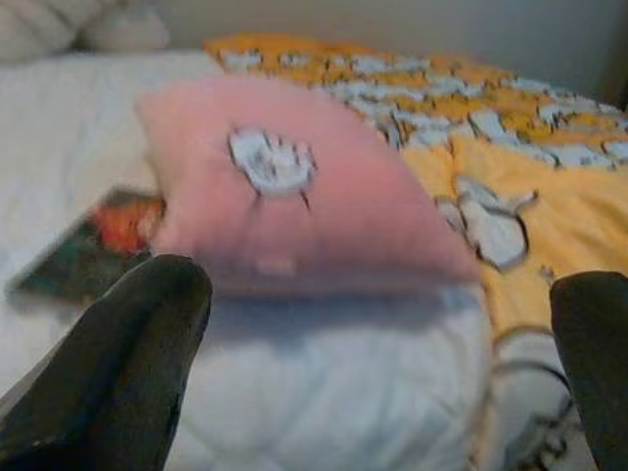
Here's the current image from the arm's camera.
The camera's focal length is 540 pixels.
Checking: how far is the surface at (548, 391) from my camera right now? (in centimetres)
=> Looks like 43.7 cm.
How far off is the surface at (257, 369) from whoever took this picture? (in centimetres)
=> Close to 41.2 cm.
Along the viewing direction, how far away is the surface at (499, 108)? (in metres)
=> About 1.052 m from the camera.
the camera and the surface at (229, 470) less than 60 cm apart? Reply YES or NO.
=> YES
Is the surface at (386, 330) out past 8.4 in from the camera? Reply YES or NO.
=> YES
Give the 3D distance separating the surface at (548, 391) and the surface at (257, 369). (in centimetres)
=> Close to 23.8 cm.
